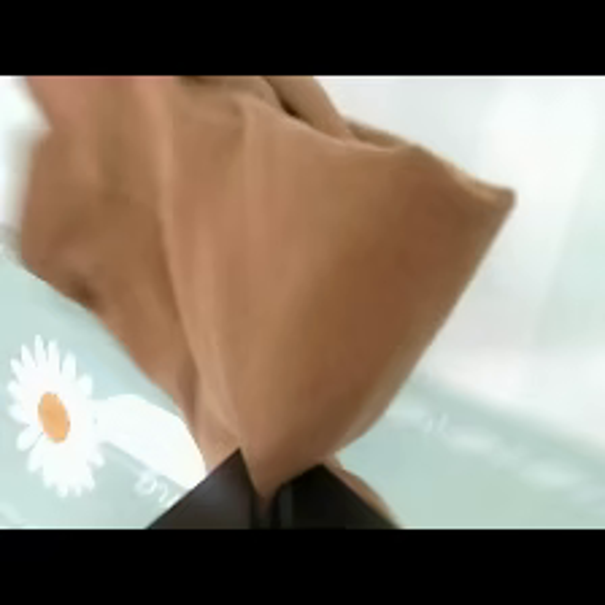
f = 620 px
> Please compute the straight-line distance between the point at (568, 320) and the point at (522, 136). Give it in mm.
Roughly 74 mm
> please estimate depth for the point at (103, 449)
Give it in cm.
Roughly 44.6 cm
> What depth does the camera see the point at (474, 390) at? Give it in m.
Roughly 0.278 m
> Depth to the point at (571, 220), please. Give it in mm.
Roughly 235 mm
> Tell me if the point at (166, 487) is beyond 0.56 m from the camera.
No
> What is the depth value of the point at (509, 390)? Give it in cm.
Roughly 26.8 cm
